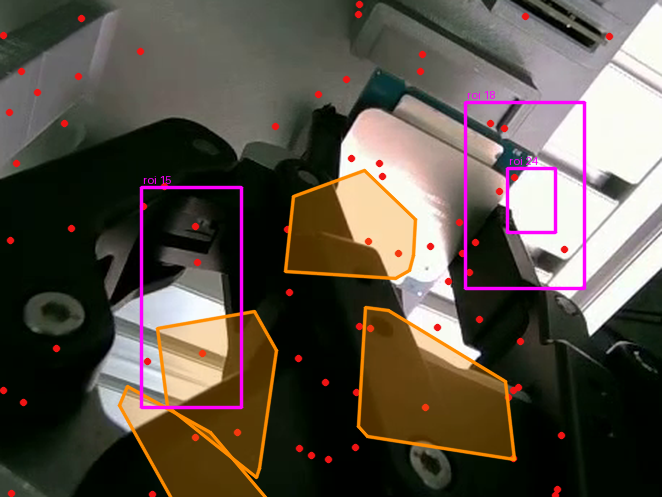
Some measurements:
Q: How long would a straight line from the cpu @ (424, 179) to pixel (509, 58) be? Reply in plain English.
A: The Euclidean distance from the cpu @ (424, 179) to pixel (509, 58) measures 59 mm.
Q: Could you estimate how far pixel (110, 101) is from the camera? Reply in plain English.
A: Measured from the camera, pixel (110, 101) is 191 mm away.
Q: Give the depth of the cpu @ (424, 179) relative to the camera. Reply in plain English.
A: The cpu @ (424, 179) has a depth from the camera of 146 mm.
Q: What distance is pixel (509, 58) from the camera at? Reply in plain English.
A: Pixel (509, 58) is at a depth of 173 mm.
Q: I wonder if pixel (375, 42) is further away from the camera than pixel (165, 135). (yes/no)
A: Yes
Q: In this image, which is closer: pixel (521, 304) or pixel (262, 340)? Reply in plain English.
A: In this photo, of pixel (521, 304) and pixel (262, 340), the one closer to the camera is pixel (262, 340).
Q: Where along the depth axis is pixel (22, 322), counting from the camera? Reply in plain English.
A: Along the camera's viewing axis, pixel (22, 322) is 67 mm out.
